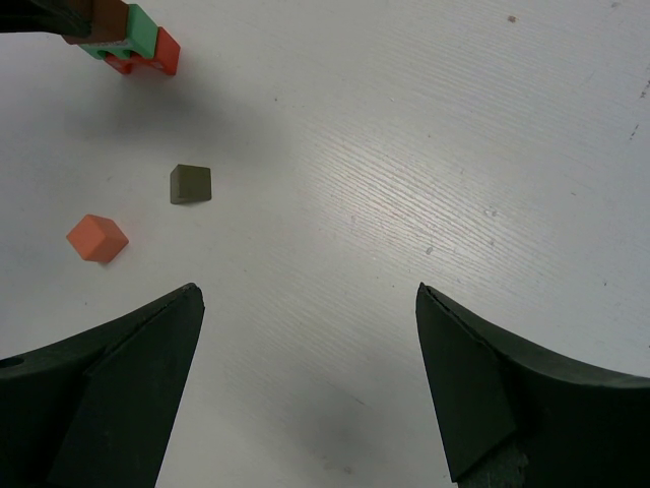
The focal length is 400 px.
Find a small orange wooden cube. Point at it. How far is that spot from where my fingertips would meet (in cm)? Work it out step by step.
Where the fingertips would meet: pixel (308, 294), depth: about 14.9 cm
Small orange wooden cube: pixel (98, 239), depth: about 33.5 cm
Forward = object depth - fingertip depth = 33.5 - 14.9 = 18.6 cm
Right of the fingertips: about -18.6 cm
Down from the fingertips: about -2.6 cm
Distance = sqrt(forward^2 + right^2 + down^2) = sqrt(18.6^2 + (-18.6)^2 + (-2.6)^2) = 26.4 cm
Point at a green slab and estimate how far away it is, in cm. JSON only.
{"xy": [140, 40], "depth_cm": 32.2}
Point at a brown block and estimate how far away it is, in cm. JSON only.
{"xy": [112, 24], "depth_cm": 30.3}
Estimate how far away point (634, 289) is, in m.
0.28
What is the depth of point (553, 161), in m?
0.30
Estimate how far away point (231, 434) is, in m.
0.33
